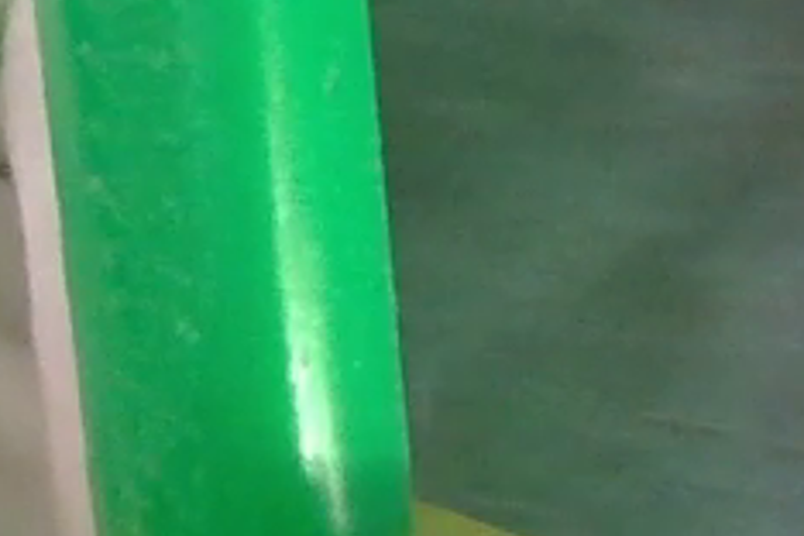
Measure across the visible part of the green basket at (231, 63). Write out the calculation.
Real size: about 1.3 cm
Edge pixels: (50, 79), (368, 52)
Apparent size = sqrt((368 - 50)^2 + (79 - 52)^2) = 319 px
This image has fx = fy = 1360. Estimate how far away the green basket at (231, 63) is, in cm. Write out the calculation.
Distance from the camera = focal length * real size / apparent size = 1360 * 1.3 / 319 = 5.5 cm
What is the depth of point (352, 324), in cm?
5.6
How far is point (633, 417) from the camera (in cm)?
15.6
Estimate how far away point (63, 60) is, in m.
0.06
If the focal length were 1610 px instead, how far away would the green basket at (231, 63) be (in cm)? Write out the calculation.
Distance from the camera = focal length * real size / apparent size = 1610 * 1.3 / 319 = 6.6 cm
